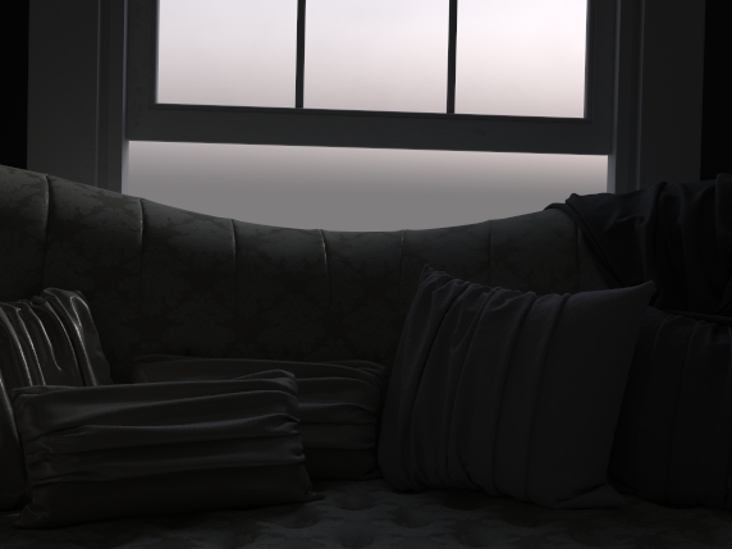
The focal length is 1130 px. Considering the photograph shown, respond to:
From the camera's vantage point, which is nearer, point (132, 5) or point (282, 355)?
point (282, 355)

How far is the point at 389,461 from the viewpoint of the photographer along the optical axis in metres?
2.39

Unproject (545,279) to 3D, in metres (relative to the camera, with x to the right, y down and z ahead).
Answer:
(0.41, 0.01, 2.58)

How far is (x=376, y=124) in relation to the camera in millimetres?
3191

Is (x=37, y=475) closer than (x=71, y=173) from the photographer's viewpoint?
Yes

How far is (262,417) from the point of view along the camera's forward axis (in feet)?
7.16

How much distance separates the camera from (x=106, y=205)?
8.69 feet

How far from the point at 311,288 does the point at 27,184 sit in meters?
0.67

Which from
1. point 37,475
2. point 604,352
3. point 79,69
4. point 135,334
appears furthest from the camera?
point 79,69

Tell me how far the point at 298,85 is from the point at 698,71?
113cm

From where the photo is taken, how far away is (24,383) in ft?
7.27

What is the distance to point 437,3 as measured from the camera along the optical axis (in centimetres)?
320

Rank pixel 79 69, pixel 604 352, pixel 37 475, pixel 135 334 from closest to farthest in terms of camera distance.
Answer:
pixel 37 475, pixel 604 352, pixel 135 334, pixel 79 69

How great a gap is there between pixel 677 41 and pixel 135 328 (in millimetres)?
1679

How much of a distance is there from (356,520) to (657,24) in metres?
1.75

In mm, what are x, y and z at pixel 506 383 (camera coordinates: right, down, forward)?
(277, 215, 2235)

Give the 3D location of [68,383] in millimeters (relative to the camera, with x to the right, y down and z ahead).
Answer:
(-583, 213, 2314)

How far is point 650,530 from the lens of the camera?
6.61 feet

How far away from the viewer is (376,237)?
8.96 feet

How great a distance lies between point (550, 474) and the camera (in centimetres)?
217

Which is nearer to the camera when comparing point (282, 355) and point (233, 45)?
point (282, 355)

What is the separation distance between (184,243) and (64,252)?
0.84 feet

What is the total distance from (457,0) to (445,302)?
3.78 ft
